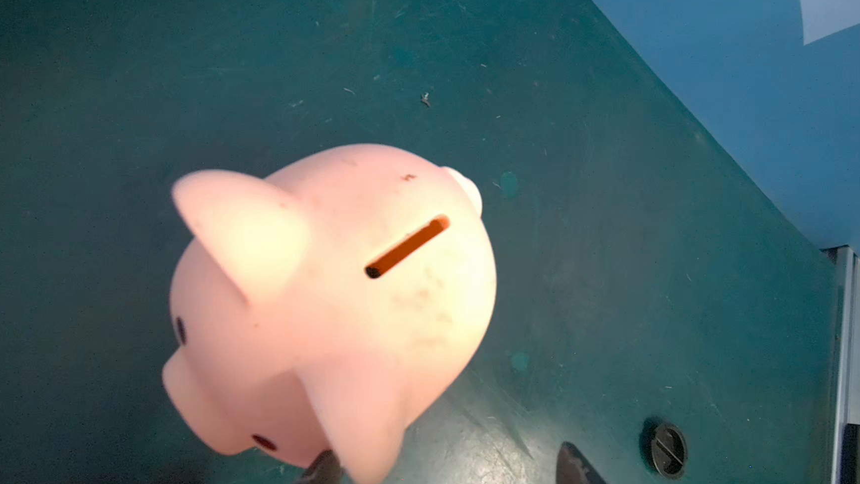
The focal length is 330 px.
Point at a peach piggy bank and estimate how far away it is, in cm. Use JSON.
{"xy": [334, 288], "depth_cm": 8.4}
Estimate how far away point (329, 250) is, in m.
0.086
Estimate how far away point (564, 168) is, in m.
0.256
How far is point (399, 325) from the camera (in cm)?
9.0
